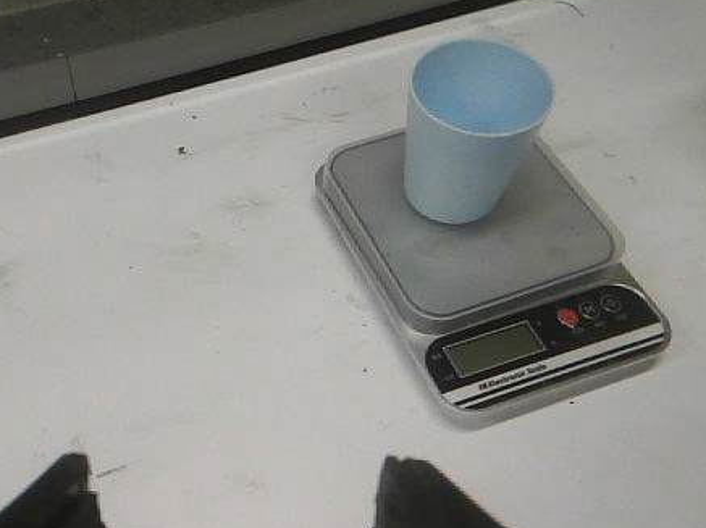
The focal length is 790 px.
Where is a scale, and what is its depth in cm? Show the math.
Pixel: (516, 309)
Edge pixels: (390, 316), (590, 201)
Size in pixels = sqrt((590 - 390)^2 + (316 - 201)^2) = 231 px
Actual size: about 14.5 cm
Depth = focal length * actual size / size in pixels = 790 * 14.5 / 231 = 49.6 cm
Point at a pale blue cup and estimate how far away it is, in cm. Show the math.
Pixel: (480, 96)
Edge pixels: (410, 103), (523, 158)
Size in pixels = sqrt((523 - 410)^2 + (158 - 103)^2) = 126 px
Actual size: about 6.8 cm
Depth = focal length * actual size / size in pixels = 790 * 6.8 / 126 = 42.6 cm
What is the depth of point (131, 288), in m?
0.498
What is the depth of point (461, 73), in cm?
45.2
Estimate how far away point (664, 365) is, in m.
0.462
